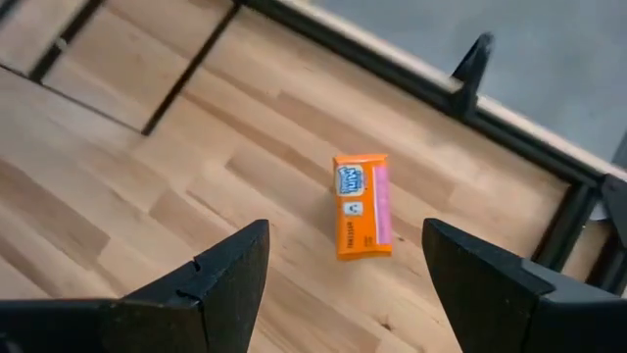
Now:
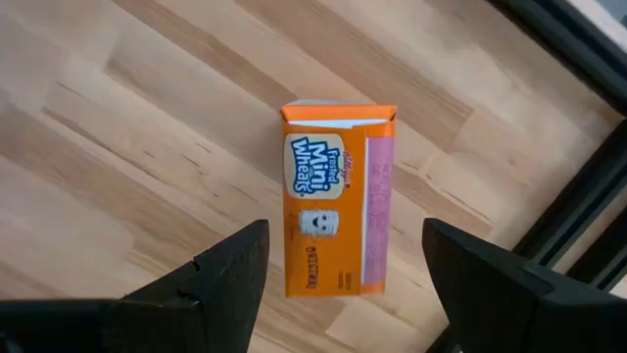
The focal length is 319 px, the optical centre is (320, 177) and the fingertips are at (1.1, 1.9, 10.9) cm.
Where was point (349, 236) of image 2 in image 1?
[369, 215]
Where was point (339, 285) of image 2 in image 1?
[365, 245]
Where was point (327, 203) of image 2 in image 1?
[356, 198]
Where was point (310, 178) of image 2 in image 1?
[347, 186]
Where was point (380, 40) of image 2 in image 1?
[387, 143]
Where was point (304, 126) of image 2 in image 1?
[344, 161]
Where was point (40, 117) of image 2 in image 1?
[183, 195]
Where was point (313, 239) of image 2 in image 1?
[350, 217]
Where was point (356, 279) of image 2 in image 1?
[374, 241]
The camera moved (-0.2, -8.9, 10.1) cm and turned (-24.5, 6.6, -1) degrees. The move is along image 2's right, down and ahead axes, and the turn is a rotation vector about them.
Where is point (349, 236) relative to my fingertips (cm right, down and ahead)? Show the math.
Same point in image 1: (369, 215)
Lens distortion: small
With the camera's turn undone = (369, 215) rotated by (24.5, -6.6, 1) degrees = (333, 76)
Disparity in y = 76 - 236 = -160 px
Pixels from centre = 76 - 177 = -101 px
Depth = (focal length × move down - pixels from centre × move ahead) / disparity = (319 × (-8.9) - (-101) × 10.1) / (-160) = (-2839.1 - (-1020.1)) / (-160) = -1819 / (-160) = 11.4 cm
Right of the camera = (x - centre x) × depth / focal length = (349 - 320) × 11.4 / 319 = 1.0 cm
Down from the camera = (y - centre y) × depth / focal length = (236 - 177) × 11.4 / 319 = 2.1 cm
From the fingertips = (right, down, depth) - fingertips = (1.0, 2.1, 11.4) - (1.1, 1.9, 10.9) = (-0.1, 0.2, 0.5) cm
Between the fingers? yes
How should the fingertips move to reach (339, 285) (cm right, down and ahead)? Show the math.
Same point in image 1: (365, 245)
Lens distortion: small
With the camera's turn undone = (365, 245) rotated by (24.5, -6.6, 1) degrees = (327, 107)
Disparity in y = 107 - 285 = -178 px
Pixels from centre = 107 - 177 = -70 px
Depth = (focal length × move down - pixels from centre × move ahead) / disparity = (319 × (-8.9) - (-70) × 10.1) / (-178) = (-2839.1 - (-707)) / (-178) = -2132.1 / (-178) = 12.0 cm
Right of the camera = (x - centre x) × depth / focal length = (339 - 320) × 12.0 / 319 = 0.7 cm
Down from the camera = (y - centre y) × depth / focal length = (285 - 177) × 12.0 / 319 = 4.1 cm
From the fingertips = (right, down, depth) - fingertips = (0.7, 4.1, 12.0) - (1.1, 1.9, 10.9) = (-0.4, 2.2, 1.1) cm
Between the fingers? no
